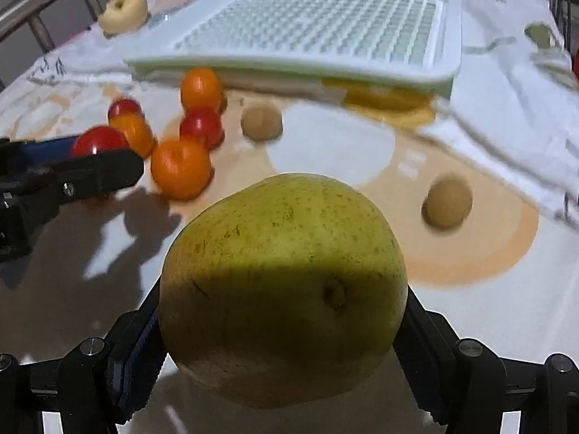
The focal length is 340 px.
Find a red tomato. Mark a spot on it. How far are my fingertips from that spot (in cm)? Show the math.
Where the fingertips would meet: pixel (280, 283), depth ≈ 12.9 cm
Red tomato: pixel (202, 123), depth ≈ 22.4 cm
Ahead = object depth - fingertip depth = 22.4 - 12.9 = 9.5 cm
Right of the fingertips ≈ -5.2 cm
Down from the fingertips ≈ -8.1 cm
Total distance = √(ahead² + right² + down²) = √(9.5² + (-5.2)² + (-8.1)²) = 13.5 cm
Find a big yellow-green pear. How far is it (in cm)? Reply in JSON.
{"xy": [285, 283], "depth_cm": 7.3}
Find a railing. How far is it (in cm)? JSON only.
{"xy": [26, 10], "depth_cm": 48.2}
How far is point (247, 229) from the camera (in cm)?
8.0
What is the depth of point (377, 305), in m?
0.077
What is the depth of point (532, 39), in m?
0.265
